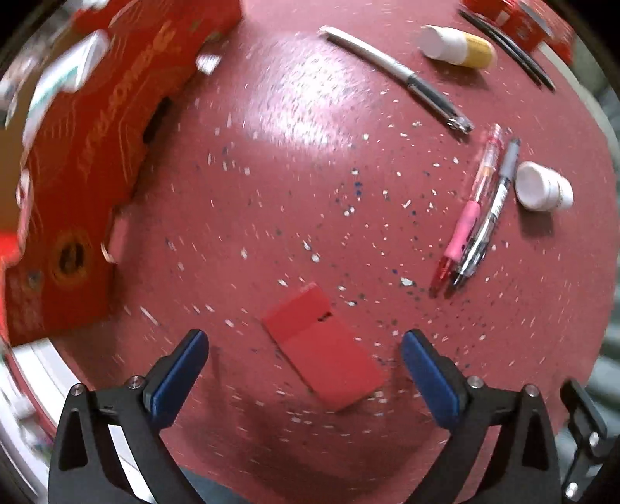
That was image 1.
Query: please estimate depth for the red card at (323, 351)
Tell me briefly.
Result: The camera is 12.1cm from the red card at (323, 351).
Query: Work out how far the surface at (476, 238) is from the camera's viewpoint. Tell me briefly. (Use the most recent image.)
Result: Roughly 11.1cm from the viewpoint.
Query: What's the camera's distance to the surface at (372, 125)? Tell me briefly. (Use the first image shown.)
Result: The camera is 11.8cm from the surface at (372, 125).
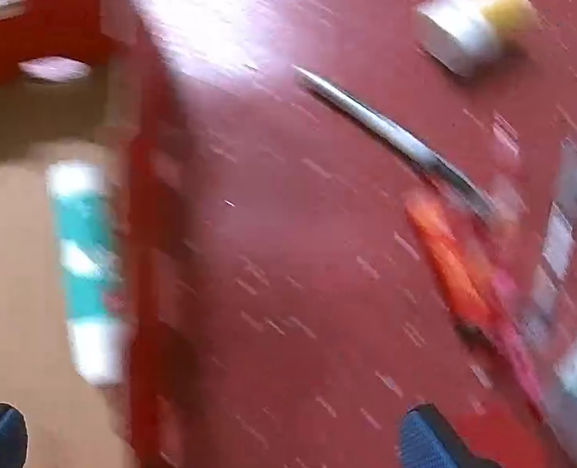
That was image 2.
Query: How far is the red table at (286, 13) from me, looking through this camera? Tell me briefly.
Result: It's about 27.9cm away.
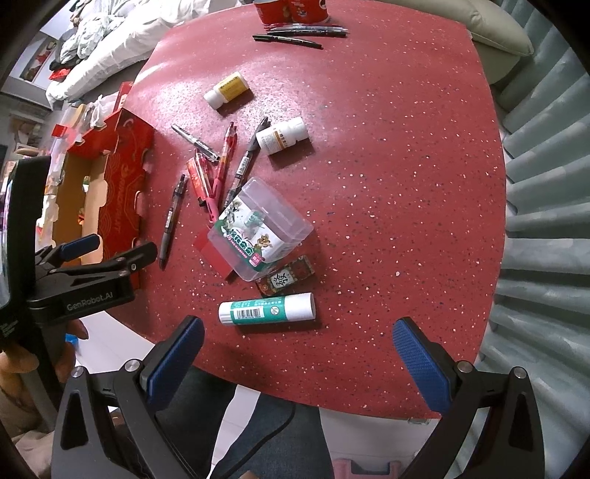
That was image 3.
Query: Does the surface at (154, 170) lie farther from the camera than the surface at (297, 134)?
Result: Yep
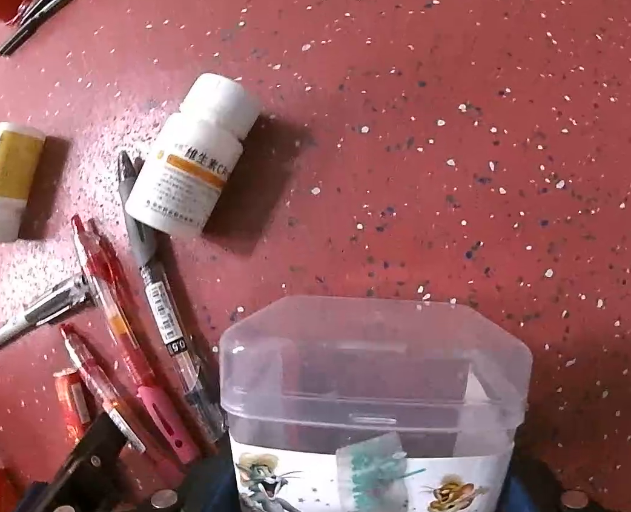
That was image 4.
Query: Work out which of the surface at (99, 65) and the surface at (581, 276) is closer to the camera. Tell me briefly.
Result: I'd say the surface at (581, 276).
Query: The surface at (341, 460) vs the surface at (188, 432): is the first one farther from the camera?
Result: Nope
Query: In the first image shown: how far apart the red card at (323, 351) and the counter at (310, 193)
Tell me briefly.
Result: About 8.3cm apart.
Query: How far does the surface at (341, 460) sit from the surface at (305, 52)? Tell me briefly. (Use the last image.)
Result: That's roughly 15.0cm.
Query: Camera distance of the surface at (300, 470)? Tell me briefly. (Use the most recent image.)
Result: Roughly 7.6cm from the viewpoint.
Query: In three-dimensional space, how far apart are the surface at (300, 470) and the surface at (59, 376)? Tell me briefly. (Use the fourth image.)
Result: The distance is about 15.4cm.
